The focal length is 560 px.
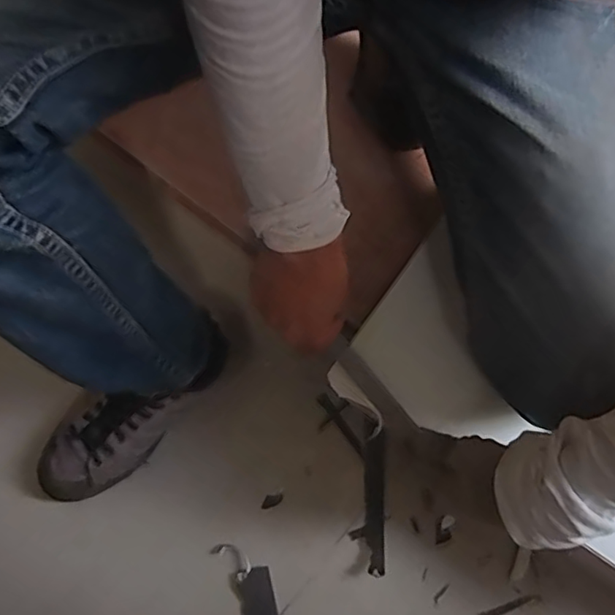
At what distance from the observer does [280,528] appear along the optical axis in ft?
2.008

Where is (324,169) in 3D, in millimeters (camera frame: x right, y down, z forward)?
(12, -96, 392)

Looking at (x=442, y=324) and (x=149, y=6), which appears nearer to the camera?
(x=149, y=6)

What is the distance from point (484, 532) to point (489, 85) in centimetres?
46.5

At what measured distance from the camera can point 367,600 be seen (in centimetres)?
58.6

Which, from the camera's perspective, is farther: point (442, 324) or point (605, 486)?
point (442, 324)

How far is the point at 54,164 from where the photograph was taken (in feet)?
1.118

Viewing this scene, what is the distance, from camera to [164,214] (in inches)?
30.01

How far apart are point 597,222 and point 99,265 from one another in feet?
1.154

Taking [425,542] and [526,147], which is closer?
[526,147]

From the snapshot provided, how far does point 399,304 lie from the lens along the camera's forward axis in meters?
0.568

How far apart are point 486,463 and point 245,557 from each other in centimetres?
29.1

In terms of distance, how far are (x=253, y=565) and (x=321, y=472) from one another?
121mm

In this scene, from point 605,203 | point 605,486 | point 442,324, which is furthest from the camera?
point 442,324

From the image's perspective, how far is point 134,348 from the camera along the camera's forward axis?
48.9 cm

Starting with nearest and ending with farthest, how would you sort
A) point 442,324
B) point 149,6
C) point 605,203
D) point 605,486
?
point 149,6
point 605,486
point 605,203
point 442,324

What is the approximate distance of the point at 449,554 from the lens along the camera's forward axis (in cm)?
60.2

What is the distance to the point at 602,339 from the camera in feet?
1.320

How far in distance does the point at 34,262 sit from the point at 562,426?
376 millimetres

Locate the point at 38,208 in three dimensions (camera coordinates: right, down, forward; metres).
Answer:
(-0.161, -0.059, 0.336)

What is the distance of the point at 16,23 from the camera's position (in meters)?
0.262

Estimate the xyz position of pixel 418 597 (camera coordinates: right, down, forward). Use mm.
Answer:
(116, 303, 588)
